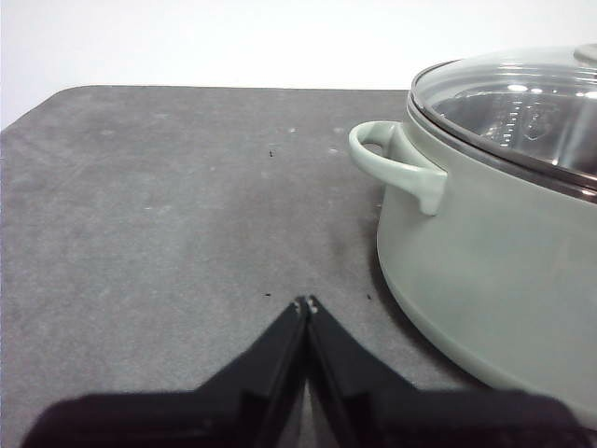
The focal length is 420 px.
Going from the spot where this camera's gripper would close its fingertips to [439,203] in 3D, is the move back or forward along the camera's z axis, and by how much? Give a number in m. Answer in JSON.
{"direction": "forward", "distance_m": 0.079}

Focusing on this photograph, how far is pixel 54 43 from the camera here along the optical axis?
0.675 m

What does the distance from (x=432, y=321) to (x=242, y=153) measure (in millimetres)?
331

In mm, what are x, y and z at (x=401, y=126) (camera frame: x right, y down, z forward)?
(57, -58, 251)

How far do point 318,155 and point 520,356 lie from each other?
1.131 feet

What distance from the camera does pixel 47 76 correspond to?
2.297 ft

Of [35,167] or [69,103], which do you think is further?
[69,103]

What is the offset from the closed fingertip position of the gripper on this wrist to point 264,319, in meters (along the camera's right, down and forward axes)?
(-0.027, 0.036, 0.149)

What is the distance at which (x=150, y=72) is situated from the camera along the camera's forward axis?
708 millimetres

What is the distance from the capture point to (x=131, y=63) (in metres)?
0.699

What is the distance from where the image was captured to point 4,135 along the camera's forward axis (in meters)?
0.522

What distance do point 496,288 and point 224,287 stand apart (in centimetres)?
18.3

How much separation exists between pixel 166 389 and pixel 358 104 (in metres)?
0.540

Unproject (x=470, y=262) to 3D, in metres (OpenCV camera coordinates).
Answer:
(0.080, 0.018, 0.205)

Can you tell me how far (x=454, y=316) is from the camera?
0.224 m

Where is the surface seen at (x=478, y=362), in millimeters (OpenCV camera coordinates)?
(90, 72, 222)

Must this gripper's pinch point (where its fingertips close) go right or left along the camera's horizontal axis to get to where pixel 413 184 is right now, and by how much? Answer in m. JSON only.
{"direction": "right", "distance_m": 0.052}

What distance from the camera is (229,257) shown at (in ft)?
1.100

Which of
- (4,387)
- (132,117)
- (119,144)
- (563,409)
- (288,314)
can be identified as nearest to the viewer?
(563,409)

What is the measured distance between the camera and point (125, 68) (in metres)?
0.702

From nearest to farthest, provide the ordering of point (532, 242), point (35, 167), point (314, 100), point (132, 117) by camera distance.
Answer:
point (532, 242) < point (35, 167) < point (132, 117) < point (314, 100)

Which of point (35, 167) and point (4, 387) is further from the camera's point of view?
point (35, 167)

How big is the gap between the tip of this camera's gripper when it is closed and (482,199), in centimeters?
10.6

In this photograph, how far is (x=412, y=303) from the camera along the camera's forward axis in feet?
0.822

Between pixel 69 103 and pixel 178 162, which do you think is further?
pixel 69 103

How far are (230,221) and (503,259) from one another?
9.61 inches

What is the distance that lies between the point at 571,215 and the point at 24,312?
0.316 m
